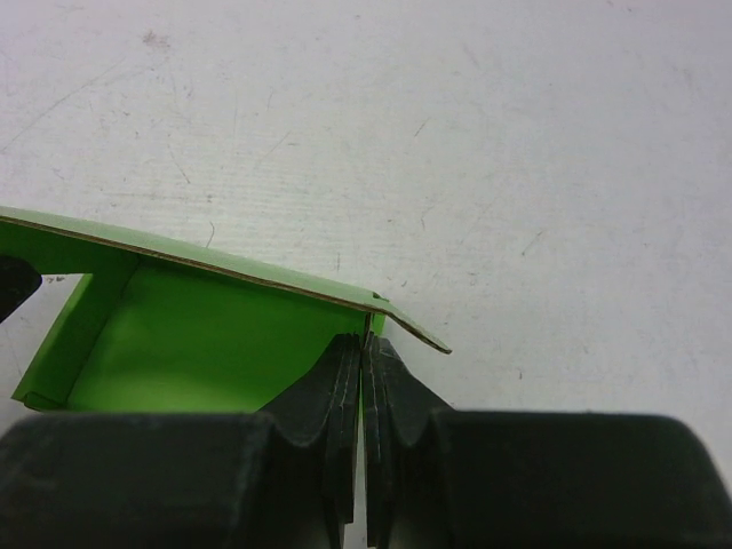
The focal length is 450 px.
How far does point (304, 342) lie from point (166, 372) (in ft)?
0.217

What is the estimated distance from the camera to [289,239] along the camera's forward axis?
9.35 inches

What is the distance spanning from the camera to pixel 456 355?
218 mm

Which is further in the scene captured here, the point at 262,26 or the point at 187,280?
the point at 262,26

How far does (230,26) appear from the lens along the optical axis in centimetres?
30.8

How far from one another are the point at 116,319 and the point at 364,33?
0.818ft

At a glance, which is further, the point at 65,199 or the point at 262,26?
the point at 262,26

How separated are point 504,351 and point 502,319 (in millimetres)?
17

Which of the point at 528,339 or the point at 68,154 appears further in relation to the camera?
the point at 68,154

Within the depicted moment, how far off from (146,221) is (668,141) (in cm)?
33.0

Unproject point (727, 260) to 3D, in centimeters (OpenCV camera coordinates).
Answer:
(21.2, -0.7, 25.9)

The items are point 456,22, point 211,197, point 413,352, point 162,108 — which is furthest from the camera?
point 456,22

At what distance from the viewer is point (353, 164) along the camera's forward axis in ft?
0.867

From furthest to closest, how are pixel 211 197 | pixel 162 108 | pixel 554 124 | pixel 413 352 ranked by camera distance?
pixel 554 124 → pixel 162 108 → pixel 211 197 → pixel 413 352

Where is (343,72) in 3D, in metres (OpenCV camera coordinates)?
(-0.013, -0.133, 0.298)

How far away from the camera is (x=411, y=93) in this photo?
29.5 cm

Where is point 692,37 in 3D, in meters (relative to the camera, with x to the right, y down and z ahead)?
(0.262, -0.188, 0.355)

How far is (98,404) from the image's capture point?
0.199 m

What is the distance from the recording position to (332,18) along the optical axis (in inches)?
12.69

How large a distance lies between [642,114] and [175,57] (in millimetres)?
317

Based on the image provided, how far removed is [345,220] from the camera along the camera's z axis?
0.808 feet

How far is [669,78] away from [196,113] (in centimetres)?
33.6

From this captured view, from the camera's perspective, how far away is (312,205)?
0.249 meters
